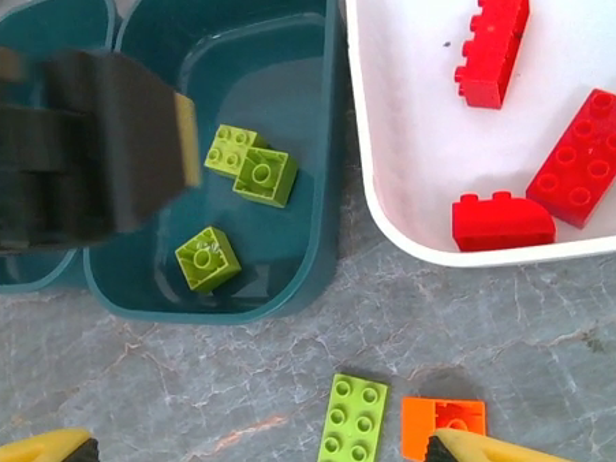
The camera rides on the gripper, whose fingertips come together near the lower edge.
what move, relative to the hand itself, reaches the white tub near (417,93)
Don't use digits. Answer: Right by ten centimetres / up by two centimetres / forward by twenty-eight centimetres.
